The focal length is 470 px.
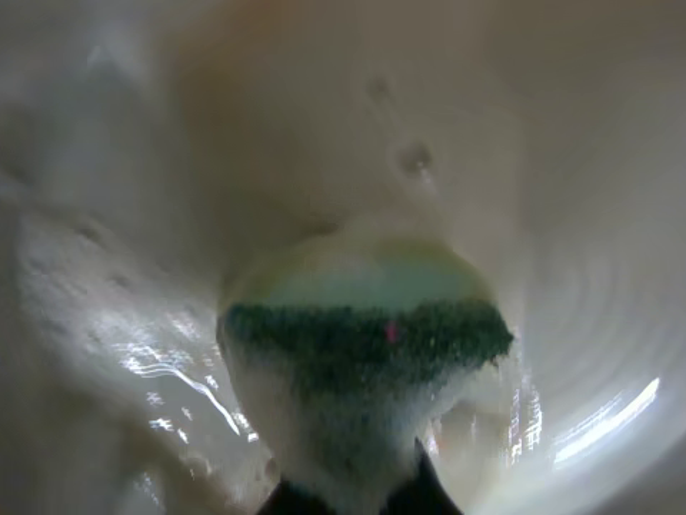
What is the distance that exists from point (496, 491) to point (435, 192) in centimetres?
7.6

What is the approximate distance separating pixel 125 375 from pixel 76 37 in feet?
0.185

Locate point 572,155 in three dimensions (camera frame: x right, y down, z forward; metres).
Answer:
(0.042, -0.019, 0.082)

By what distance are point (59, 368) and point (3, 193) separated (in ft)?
0.104

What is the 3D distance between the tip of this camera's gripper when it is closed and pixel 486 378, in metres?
0.028

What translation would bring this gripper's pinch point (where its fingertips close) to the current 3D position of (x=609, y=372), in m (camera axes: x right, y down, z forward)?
(0.057, -0.008, 0.007)

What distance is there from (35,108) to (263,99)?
0.032 metres

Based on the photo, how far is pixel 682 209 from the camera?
0.089 metres

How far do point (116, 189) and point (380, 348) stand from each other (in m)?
0.050

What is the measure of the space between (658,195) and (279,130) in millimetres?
73

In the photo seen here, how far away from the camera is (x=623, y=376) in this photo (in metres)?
0.103

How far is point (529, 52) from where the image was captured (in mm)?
74

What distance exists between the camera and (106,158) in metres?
0.073

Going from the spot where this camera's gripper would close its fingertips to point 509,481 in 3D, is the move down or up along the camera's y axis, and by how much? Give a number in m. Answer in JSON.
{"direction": "down", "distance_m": 0.020}

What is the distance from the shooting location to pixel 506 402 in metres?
0.100

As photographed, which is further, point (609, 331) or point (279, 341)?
point (609, 331)

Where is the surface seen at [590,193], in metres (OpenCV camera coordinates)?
(0.047, -0.012, 0.085)

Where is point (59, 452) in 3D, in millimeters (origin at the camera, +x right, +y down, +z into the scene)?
(-53, 36, 88)

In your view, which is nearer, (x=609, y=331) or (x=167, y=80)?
(x=167, y=80)

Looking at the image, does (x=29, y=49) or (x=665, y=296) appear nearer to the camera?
(x=29, y=49)

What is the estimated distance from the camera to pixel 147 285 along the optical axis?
0.082m

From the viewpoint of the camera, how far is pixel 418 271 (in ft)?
0.264

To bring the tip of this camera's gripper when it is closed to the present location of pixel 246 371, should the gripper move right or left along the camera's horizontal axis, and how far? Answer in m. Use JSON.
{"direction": "left", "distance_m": 0.020}

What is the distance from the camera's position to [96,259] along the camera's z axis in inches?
3.09

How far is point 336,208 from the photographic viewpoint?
0.079 m
